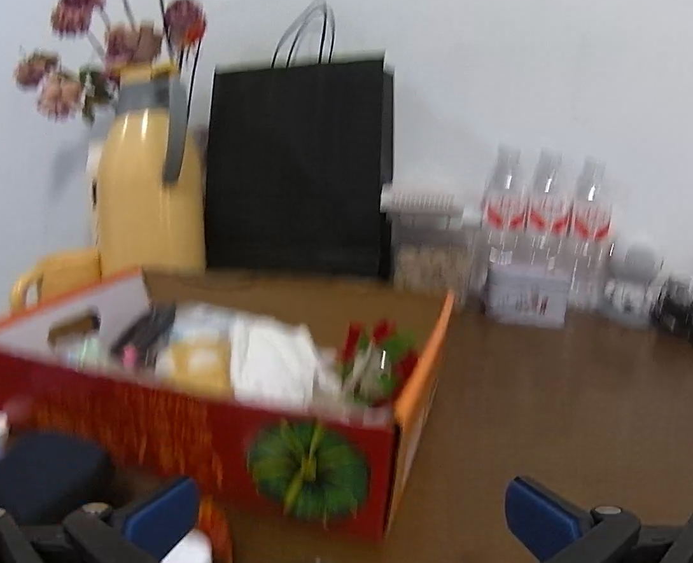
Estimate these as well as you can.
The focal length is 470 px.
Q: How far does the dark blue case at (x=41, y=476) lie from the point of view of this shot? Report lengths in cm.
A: Depth: 17.8 cm.
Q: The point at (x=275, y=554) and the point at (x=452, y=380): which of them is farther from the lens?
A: The point at (x=452, y=380).
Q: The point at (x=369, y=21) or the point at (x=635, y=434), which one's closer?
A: Closer: the point at (x=635, y=434)
